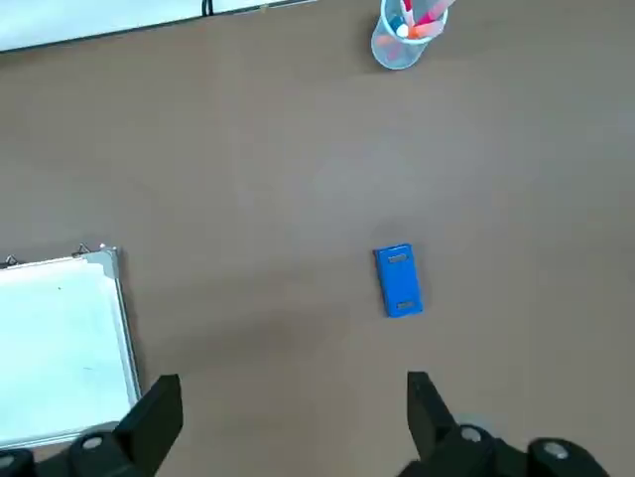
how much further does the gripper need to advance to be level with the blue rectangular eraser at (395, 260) 43.1 centimeters.
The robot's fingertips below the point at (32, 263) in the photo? Yes.
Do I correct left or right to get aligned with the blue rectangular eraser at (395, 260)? Right.
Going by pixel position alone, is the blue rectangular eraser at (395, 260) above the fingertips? Yes.
